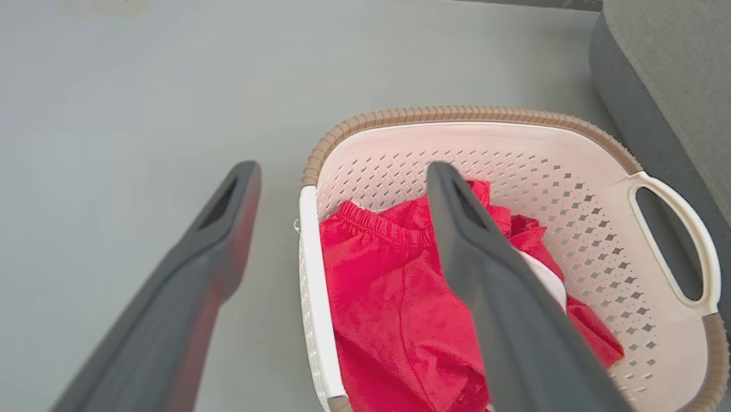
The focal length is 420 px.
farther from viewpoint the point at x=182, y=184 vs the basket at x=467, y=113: The point at x=182, y=184
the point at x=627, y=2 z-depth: 47.3 centimetres
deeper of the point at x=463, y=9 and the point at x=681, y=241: The point at x=463, y=9
